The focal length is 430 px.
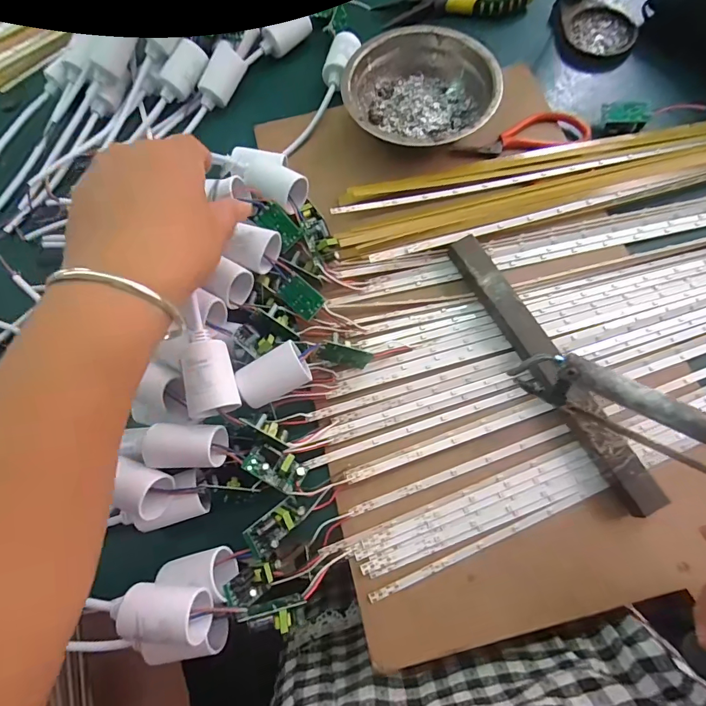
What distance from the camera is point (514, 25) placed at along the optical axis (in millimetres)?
427

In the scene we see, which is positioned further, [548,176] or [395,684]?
[548,176]

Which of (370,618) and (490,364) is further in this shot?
(490,364)

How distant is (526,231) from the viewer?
0.341 metres

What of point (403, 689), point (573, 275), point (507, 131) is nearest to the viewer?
point (403, 689)

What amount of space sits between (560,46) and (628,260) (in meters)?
0.232

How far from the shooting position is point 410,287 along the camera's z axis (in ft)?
1.093

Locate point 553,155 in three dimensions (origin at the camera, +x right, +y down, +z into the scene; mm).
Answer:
(168, -166, 359)

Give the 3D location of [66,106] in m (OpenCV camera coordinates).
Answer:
(-0.262, -0.226, 0.390)

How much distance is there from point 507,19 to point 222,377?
45.7cm

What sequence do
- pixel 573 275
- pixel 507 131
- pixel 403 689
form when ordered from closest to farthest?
pixel 403 689 → pixel 573 275 → pixel 507 131

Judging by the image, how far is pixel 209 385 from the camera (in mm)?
252

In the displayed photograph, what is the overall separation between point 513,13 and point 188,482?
52.2 centimetres

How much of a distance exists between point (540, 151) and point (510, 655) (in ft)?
1.238

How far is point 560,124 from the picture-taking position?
37.8cm

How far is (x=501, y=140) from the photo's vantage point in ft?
1.202

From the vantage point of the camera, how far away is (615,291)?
12.74 inches

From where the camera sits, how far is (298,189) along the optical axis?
0.326 metres

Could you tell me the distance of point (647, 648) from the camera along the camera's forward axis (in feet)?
0.824

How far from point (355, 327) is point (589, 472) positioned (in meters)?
0.186

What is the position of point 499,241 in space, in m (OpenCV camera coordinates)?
(0.117, -0.089, 0.341)

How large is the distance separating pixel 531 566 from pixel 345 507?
0.123 m

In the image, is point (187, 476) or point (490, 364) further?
point (490, 364)
